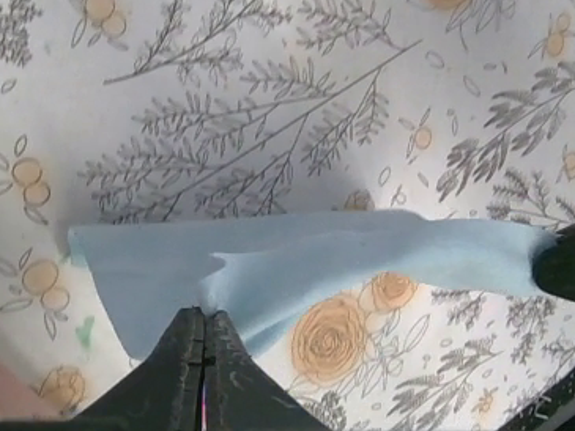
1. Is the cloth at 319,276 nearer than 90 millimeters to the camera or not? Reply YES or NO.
NO
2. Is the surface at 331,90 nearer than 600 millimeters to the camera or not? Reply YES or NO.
YES
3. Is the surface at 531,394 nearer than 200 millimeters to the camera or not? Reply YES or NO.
NO
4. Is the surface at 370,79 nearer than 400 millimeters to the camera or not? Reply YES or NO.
YES
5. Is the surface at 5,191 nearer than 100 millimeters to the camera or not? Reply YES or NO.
NO
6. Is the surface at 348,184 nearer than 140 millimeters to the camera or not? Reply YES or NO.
NO
